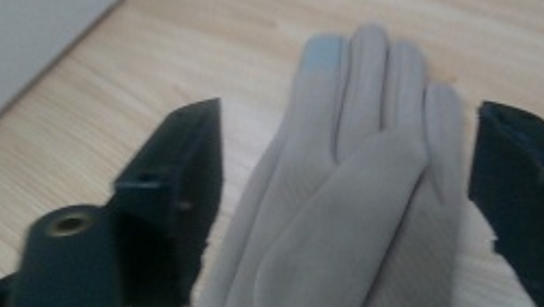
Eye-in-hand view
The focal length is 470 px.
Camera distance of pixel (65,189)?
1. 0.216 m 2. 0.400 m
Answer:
1. 0.216 m
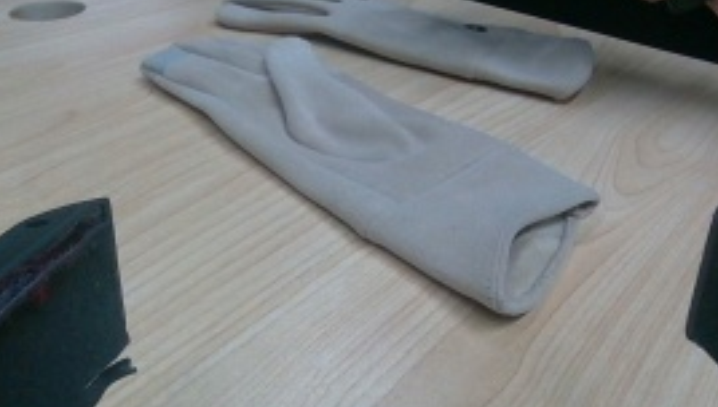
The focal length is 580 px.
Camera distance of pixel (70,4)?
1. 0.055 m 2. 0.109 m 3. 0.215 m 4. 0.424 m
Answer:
4. 0.424 m
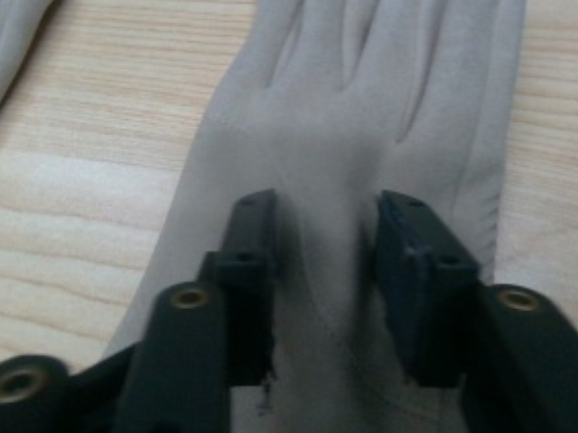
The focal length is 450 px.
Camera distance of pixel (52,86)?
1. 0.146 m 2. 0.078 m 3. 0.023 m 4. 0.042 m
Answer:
1. 0.146 m
